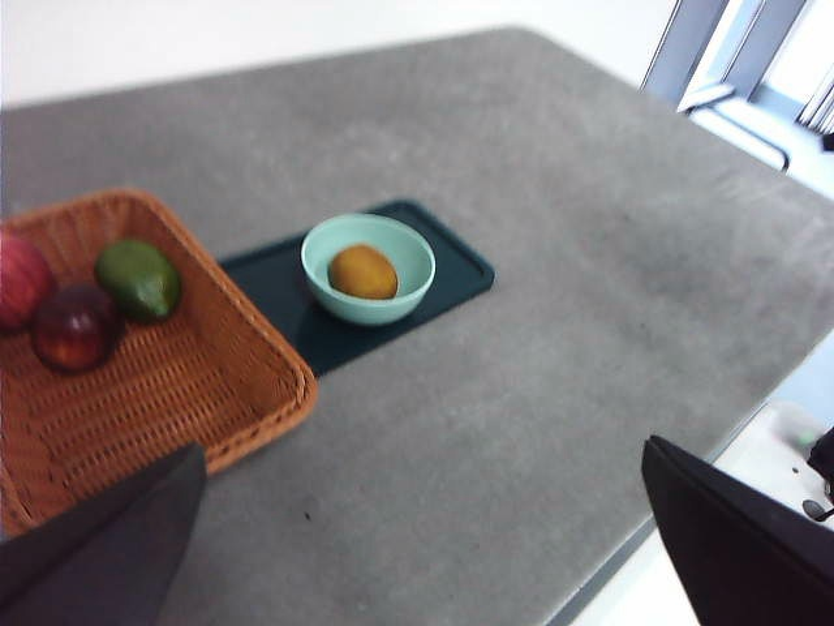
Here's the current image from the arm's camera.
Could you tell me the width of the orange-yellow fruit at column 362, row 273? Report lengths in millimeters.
roughly 61 millimeters
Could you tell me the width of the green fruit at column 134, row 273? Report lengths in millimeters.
roughly 49 millimeters
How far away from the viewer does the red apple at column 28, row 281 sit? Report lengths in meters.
Approximately 0.437 meters.
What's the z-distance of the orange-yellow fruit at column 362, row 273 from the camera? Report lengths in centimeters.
It's about 52.9 centimeters away.
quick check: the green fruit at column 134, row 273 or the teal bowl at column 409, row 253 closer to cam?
That would be the green fruit.
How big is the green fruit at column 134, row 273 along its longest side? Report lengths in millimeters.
About 74 millimeters.
